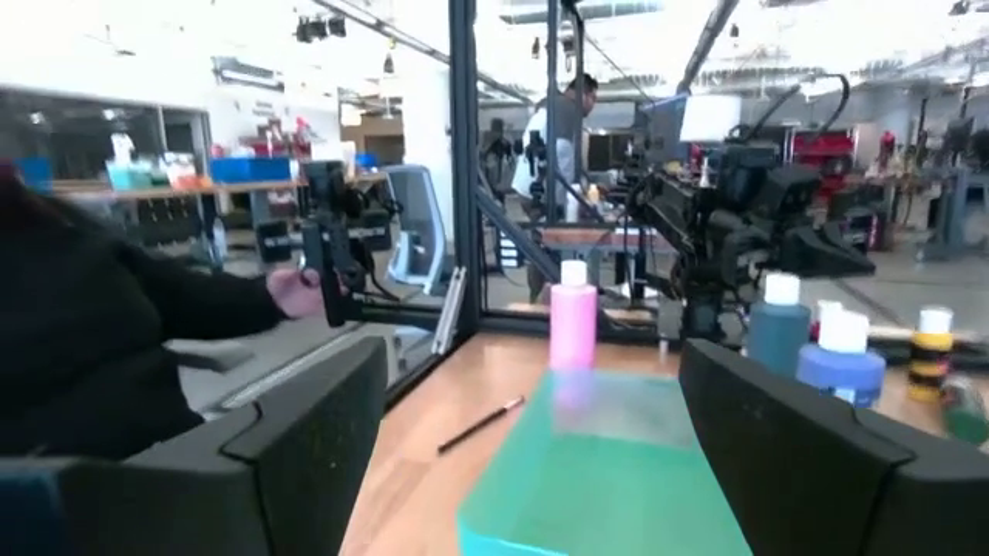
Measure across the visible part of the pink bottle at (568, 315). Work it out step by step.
True size ≈ 5.0 cm
Endpoints: (550, 315), (596, 316)
Size in the image = √((596 - 550)² + (316 - 315)²) = 46 px
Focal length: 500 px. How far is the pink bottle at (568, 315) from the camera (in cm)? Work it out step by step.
Depth = focal length · true size / size in the image = 500 · 5.0 / 46 = 54.3 cm
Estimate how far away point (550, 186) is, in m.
2.181
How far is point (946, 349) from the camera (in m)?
0.548
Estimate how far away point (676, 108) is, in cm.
247.2
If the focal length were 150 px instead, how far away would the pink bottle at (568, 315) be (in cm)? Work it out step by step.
Depth = focal length · true size / size in the image = 150 · 5.0 / 46 = 16.3 cm
